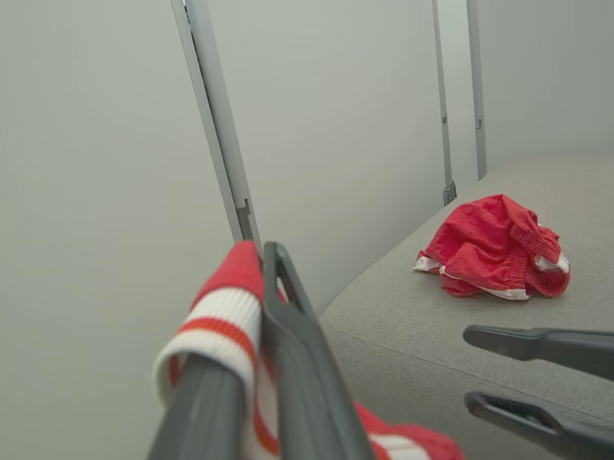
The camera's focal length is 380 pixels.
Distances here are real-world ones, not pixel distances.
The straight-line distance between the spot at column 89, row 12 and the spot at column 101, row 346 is 508 mm.
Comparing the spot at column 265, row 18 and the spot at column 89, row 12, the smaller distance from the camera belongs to the spot at column 89, row 12.
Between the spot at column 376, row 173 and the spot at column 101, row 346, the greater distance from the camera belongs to the spot at column 376, row 173.
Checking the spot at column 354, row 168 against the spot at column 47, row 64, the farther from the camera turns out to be the spot at column 354, row 168.
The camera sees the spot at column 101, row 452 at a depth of 572 mm.
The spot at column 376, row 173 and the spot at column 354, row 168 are 130 mm apart.
